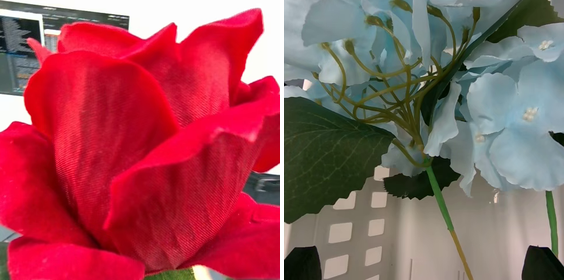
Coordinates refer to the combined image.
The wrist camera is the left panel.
Taking depth into account, what's the distance between pixel (x=53, y=24) and pixel (x=92, y=6)? Roughly is fine. Don't use digits.
one foot
Taking depth into account, what's the distance between pixel (x=103, y=0) and pixel (x=20, y=29)? Roughly is fine. Don't use digits.
two feet
Taking depth into account, what's the distance between pixel (x=10, y=95) and pixel (x=46, y=35)? Roughly is fine. Don't use digits.
two feet
At what distance from the camera does pixel (x=20, y=29) appear? Roughly is fine. Don't use digits.
five feet
Pixel (x=53, y=24) nearer to the lens than pixel (x=10, y=95)?
yep
Need depth of pixel (x=24, y=55) from the camera. Roughly is fine. Don't use digits.
five feet
